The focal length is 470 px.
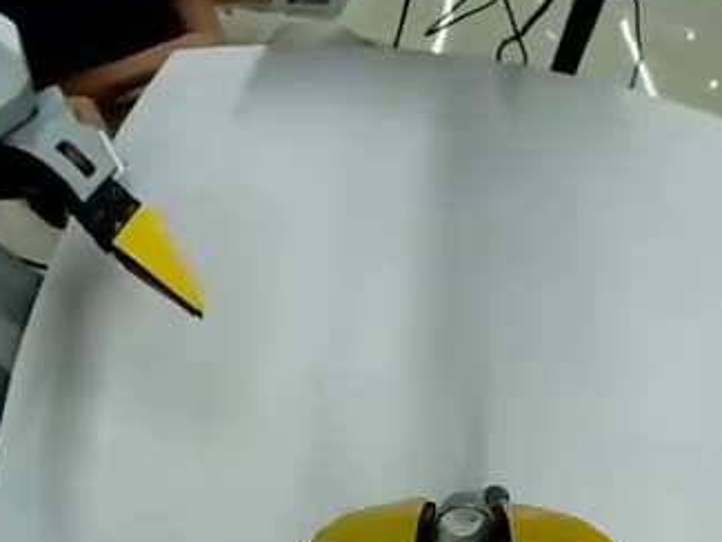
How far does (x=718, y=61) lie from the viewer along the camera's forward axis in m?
1.882

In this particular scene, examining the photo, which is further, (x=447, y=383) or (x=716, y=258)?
(x=716, y=258)

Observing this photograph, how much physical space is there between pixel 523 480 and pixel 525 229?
16.4cm

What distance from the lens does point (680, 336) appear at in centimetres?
25.5

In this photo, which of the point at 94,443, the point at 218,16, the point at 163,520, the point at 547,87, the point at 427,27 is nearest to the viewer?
the point at 163,520

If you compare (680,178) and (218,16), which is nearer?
(680,178)

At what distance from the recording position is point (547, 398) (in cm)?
24.1

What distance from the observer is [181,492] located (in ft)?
0.722

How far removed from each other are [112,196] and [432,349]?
18.2 centimetres

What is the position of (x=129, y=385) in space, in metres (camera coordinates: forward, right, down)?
(0.251, -0.140, 0.064)

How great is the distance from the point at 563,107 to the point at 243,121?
27.1 cm

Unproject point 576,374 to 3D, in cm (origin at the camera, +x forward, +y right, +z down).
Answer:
(24.7, 12.3, 6.0)

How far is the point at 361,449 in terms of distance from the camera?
0.231 m

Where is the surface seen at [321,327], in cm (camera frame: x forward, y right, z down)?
(26.8, -2.3, 3.2)

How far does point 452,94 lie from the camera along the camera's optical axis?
37.5 centimetres

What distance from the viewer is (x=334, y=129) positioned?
0.352 meters

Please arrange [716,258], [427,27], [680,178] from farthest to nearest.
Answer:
[427,27]
[680,178]
[716,258]

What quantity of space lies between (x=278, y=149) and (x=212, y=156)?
0.052 metres

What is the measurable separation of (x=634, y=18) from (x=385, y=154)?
2583 mm

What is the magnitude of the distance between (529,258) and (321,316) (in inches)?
5.37

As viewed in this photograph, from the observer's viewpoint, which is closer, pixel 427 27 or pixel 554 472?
pixel 554 472

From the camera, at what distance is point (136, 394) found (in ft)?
0.816

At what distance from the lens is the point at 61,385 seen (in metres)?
0.251
